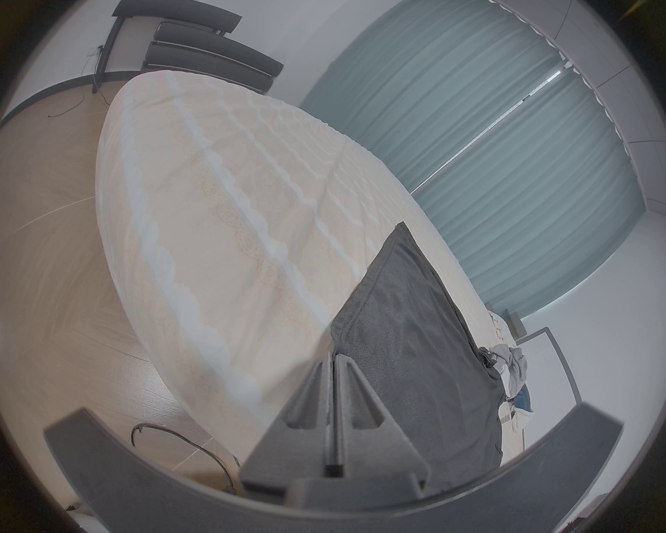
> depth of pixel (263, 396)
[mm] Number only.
83
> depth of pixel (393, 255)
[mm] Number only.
263
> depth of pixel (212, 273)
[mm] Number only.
98
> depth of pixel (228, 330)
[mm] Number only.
89
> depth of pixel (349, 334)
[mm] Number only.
129
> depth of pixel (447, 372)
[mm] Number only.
197
